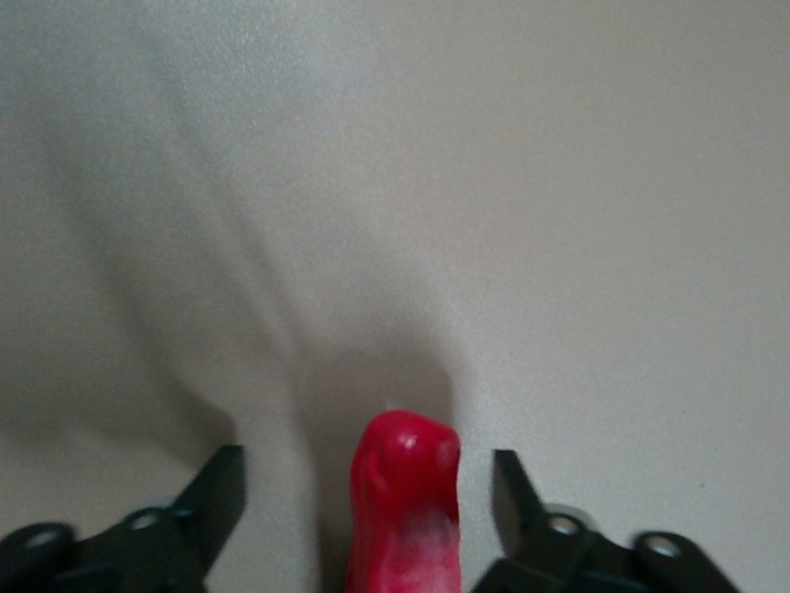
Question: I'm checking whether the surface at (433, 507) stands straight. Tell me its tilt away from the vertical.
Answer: 88 degrees

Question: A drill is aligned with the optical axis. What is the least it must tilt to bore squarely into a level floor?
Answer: 14 degrees

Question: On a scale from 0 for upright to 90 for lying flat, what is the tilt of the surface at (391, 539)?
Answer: 67 degrees

